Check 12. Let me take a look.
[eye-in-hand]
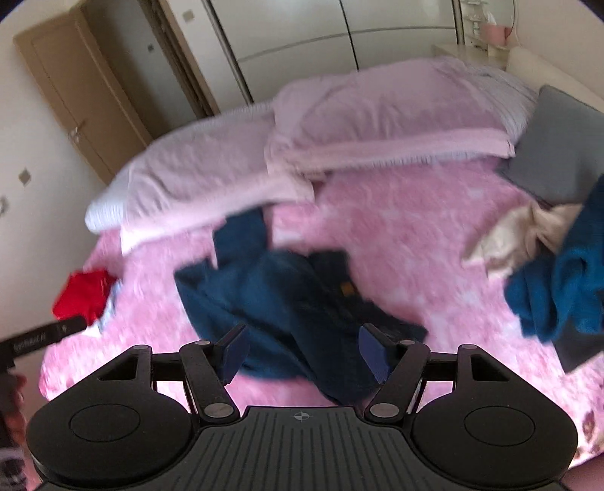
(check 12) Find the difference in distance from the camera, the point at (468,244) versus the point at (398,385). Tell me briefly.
The gap is 0.512 m.

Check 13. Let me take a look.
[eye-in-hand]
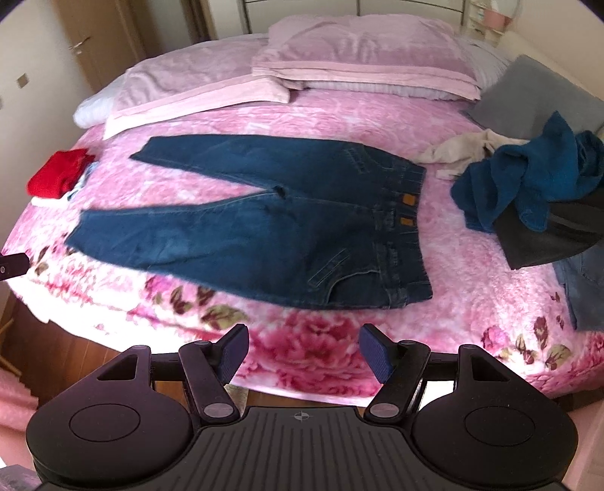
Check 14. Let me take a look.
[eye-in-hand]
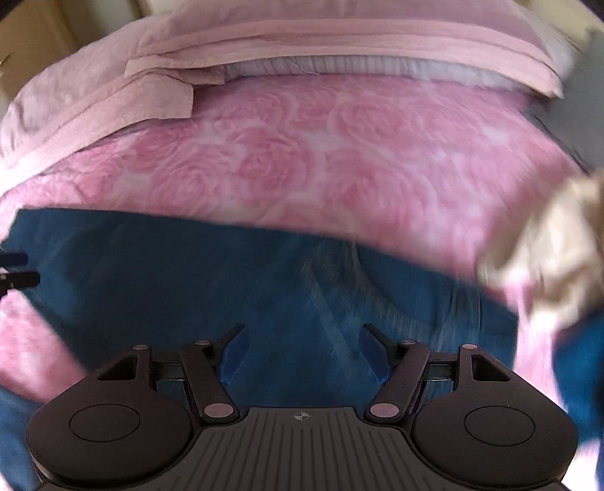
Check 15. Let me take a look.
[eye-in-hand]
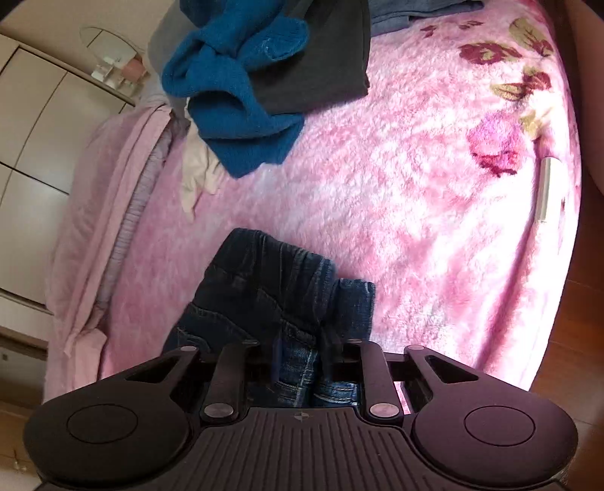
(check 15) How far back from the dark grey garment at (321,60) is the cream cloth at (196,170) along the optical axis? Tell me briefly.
I'd say 0.209 m.

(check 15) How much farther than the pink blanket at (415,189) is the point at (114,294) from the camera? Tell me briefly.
0.501 m.

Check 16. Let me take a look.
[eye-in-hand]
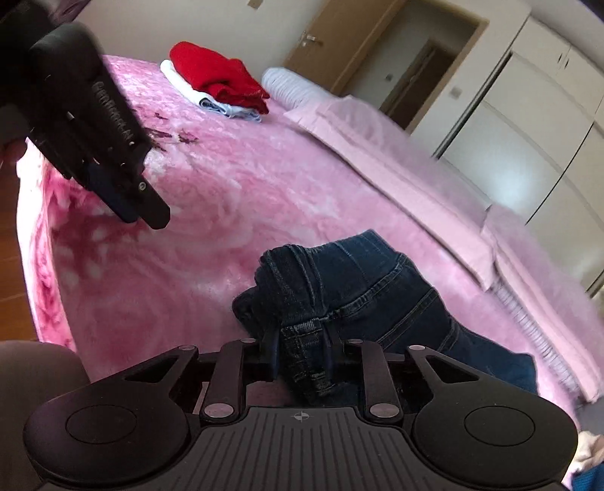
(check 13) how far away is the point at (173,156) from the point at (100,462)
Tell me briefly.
0.786 m or so.

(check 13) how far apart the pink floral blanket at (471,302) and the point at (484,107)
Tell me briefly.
It's about 0.702 m.

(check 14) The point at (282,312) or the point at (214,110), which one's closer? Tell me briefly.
Looks like the point at (282,312).

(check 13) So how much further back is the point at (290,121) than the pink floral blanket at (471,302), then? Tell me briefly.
Around 0.316 m deeper.

